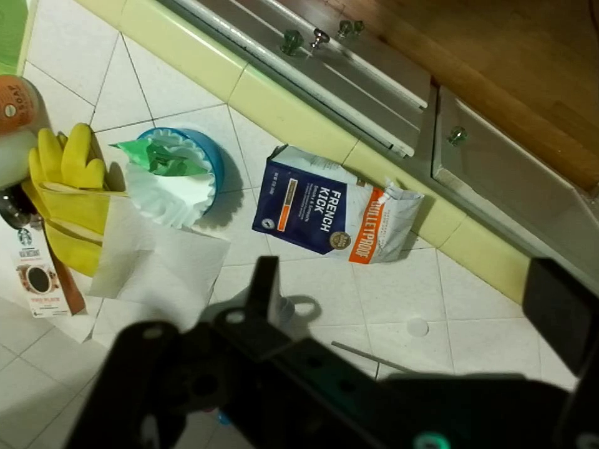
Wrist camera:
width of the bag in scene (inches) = 3.9
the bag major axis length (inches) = 6.8
